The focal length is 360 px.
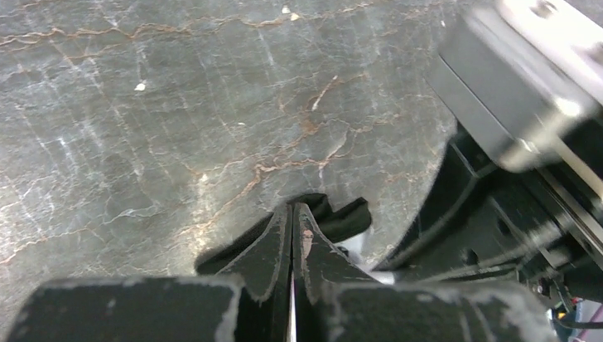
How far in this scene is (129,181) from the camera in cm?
18.1

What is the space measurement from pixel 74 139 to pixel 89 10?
63 mm

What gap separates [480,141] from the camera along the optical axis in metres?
0.098

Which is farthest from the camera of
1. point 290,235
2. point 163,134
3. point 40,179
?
point 163,134

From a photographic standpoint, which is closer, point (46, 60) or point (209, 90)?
point (46, 60)

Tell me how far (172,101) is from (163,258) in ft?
0.276

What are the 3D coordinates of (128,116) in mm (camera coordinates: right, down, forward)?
(-88, -28, 181)

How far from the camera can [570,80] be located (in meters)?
0.079

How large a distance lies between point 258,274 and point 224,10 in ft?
0.585

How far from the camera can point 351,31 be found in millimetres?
262

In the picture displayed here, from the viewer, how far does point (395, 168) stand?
0.944 feet

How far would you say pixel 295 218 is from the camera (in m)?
0.124

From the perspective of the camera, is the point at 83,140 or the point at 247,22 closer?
the point at 83,140

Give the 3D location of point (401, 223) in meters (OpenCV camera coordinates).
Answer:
(0.081, 0.043, 0.291)

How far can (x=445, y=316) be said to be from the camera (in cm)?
3.2

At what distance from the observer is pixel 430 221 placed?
0.178 metres

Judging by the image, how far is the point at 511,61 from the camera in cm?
8.6

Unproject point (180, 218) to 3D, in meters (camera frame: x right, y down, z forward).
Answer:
(-0.066, 0.026, 0.195)

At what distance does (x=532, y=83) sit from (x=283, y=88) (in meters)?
0.165

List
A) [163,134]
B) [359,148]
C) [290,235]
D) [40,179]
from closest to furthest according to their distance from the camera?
[290,235] → [40,179] → [163,134] → [359,148]

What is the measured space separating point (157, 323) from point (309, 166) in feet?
0.694

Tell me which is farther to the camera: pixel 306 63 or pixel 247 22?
pixel 306 63

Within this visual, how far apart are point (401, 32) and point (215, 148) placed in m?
0.185
